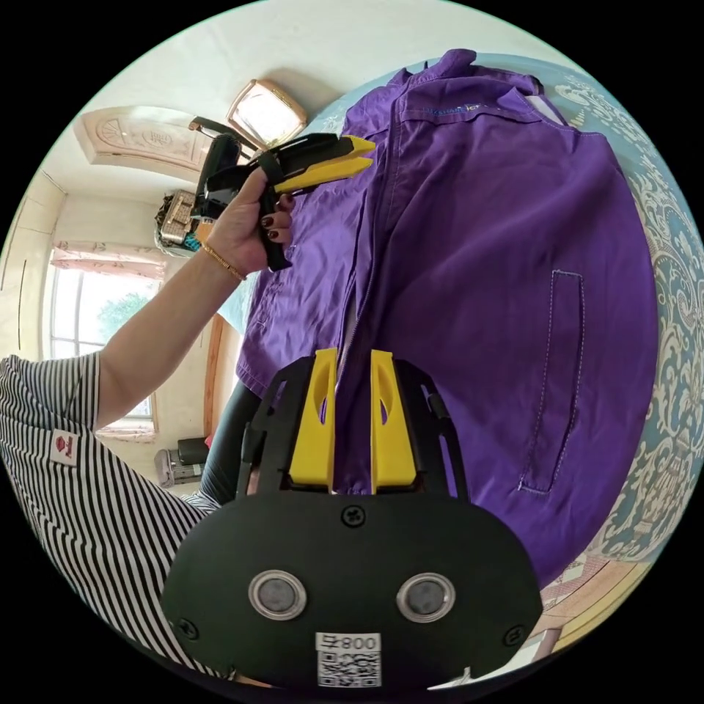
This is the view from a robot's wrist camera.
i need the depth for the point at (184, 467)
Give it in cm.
Around 219.7cm.
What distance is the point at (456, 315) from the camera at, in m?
I'd estimate 0.163m.
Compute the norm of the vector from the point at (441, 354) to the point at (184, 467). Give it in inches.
~146.7in
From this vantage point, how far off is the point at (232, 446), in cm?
Roughly 30.4cm.
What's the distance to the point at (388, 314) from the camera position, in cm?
Looks like 20.2cm.
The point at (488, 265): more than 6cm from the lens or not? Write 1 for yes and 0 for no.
1
